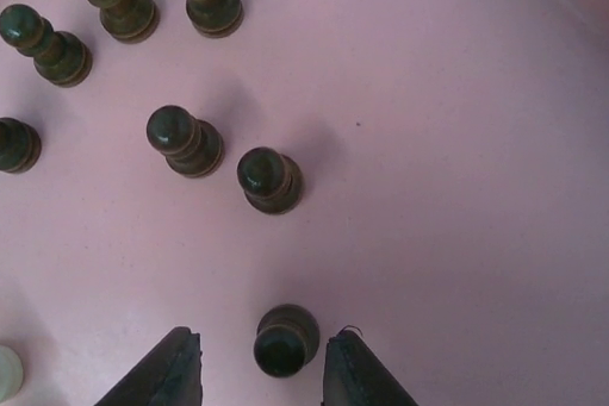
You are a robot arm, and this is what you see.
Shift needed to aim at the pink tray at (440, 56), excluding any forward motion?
I'd say 5 cm to the right and 5 cm up.
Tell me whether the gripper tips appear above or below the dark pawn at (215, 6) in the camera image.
The gripper tips appear below the dark pawn at (215, 6) in the camera image.
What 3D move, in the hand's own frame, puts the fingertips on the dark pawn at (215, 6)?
Go 1 cm to the left, 6 cm up and 6 cm forward.
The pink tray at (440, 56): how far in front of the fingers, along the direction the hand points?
6 cm ahead.
